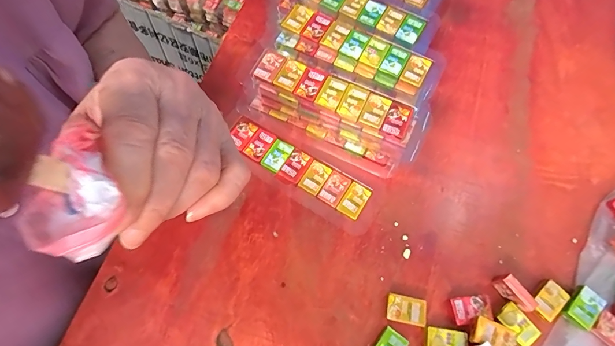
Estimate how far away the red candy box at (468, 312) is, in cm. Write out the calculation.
Edge pixels: (453, 313), (490, 304)
Real size ≈ 2.6 cm
Size in pixels = sqrt((490 - 453)^2 + (313 - 304)^2) = 38 px
Focal length ≈ 350 px
Distance from the camera = focal length * real size / size in pixels = 350 * 2.6 / 38 = 23.9 cm
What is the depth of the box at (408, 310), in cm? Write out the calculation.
Edge pixels: (386, 305), (426, 314)
Real size ≈ 2.7 cm
Size in pixels = sqrt((426 - 386)^2 + (314 - 305)^2) = 41 px
Distance from the camera = focal length * real size / size in pixels = 350 * 2.7 / 41 = 23.0 cm
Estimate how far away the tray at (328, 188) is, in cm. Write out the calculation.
Edge pixels: (230, 129), (376, 211)
Real size ≈ 13.0 cm
Size in pixels = sqrt((376 - 230)^2 + (211 - 129)^2) = 167 px
Distance from the camera = focal length * real size / size in pixels = 350 * 13.0 / 167 = 27.2 cm
